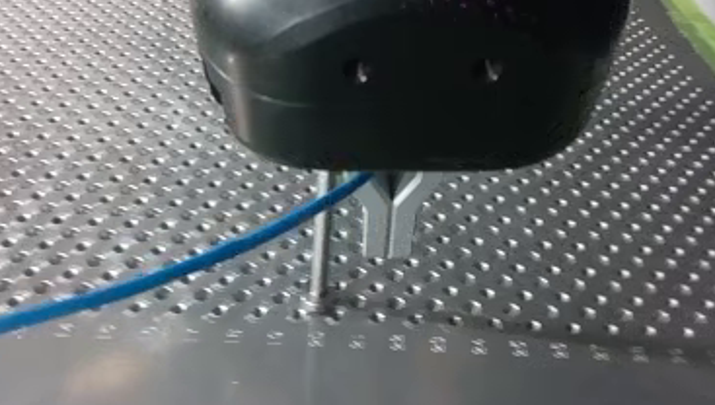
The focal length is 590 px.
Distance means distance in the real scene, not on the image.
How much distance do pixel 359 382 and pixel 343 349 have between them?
1.9 centimetres

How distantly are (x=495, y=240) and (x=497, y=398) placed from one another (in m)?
0.11

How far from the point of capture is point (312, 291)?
0.968ft

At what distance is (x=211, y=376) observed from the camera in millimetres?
266

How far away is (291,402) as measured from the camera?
25.9 centimetres

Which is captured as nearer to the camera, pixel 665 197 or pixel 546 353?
pixel 546 353

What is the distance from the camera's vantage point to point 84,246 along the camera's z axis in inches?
12.73

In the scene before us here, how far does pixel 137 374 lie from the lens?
0.26 meters

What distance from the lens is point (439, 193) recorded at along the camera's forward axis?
0.38 metres

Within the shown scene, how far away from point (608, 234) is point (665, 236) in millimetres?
35

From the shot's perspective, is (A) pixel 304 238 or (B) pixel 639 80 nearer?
(A) pixel 304 238

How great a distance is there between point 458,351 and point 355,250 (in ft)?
0.27

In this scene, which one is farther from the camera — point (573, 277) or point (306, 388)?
point (573, 277)

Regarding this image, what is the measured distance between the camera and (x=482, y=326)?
30.0 cm

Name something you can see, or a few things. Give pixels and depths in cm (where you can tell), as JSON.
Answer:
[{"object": "thin post", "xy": [320, 248], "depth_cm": 27.6}, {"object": "blue cable", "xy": [147, 279]}]

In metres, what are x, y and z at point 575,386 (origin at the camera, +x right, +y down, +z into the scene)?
(0.102, 0.086, 0.278)

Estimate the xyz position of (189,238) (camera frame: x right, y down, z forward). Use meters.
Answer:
(-0.094, 0.020, 0.331)

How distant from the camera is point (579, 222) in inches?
14.50
